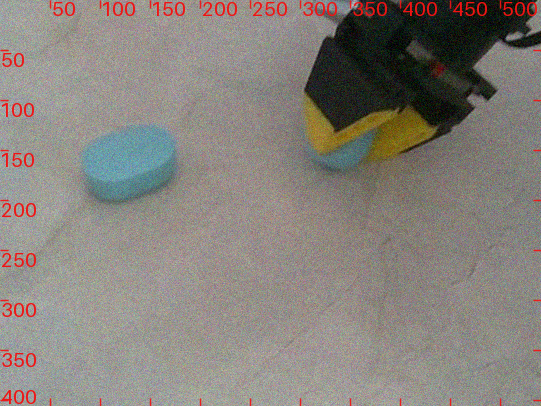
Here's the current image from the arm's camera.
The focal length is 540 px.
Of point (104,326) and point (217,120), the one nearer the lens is point (104,326).
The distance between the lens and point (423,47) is 283mm.
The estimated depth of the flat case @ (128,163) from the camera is 330mm.
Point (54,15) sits 450mm from the camera.
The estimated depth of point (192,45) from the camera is 442mm.
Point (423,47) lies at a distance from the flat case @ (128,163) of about 183mm.
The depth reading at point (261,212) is 348mm.
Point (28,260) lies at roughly 310mm from the camera.
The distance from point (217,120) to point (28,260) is 161mm.
